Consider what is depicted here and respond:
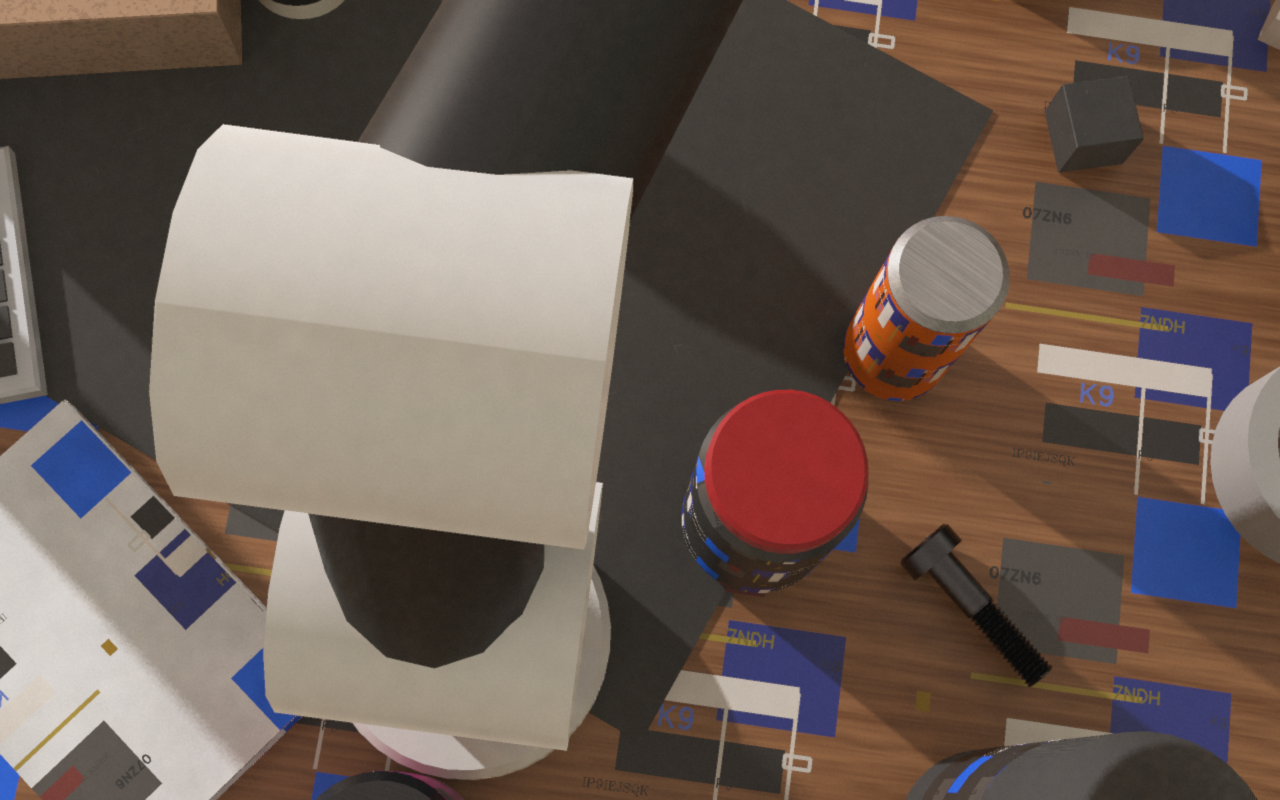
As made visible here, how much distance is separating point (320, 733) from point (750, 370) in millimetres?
275

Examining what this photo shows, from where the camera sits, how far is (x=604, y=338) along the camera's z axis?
39.9 centimetres

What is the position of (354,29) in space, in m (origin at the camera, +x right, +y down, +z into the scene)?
(-0.151, -0.195, 0.871)

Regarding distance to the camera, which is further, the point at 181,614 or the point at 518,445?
the point at 181,614

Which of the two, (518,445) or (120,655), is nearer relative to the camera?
(518,445)

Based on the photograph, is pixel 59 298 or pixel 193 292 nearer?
pixel 193 292

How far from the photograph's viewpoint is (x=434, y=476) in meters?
0.412

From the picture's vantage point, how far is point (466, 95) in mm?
436

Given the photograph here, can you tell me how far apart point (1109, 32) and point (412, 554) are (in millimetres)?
568

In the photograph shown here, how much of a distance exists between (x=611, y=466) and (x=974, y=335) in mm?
197

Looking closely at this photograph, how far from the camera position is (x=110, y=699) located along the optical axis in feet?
2.527

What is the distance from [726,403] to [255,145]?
435 mm

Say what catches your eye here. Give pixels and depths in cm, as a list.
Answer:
- block (1093, 124): 83.7 cm
- jar (774, 490): 68.6 cm

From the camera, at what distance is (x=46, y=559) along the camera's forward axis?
78.4cm

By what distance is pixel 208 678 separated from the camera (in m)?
0.774

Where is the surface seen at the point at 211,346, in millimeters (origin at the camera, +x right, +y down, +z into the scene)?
(-104, -13, 400)

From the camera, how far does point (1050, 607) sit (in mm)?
814

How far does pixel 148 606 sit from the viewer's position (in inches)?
30.74
